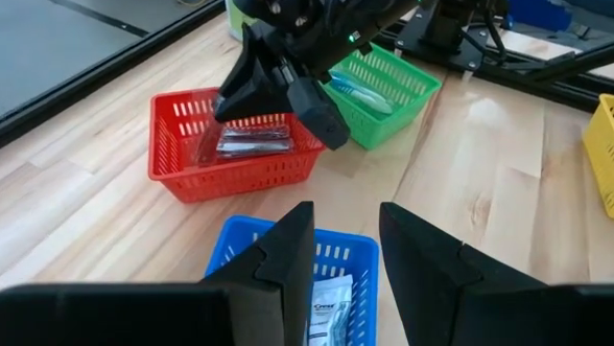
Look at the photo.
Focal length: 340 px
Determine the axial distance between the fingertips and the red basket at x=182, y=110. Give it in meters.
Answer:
0.25m
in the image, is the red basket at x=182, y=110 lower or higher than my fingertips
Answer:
Higher
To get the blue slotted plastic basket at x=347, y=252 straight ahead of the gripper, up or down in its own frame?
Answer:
Down
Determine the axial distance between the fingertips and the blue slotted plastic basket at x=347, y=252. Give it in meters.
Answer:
0.12m
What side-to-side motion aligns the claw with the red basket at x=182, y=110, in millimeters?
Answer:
Left 153mm
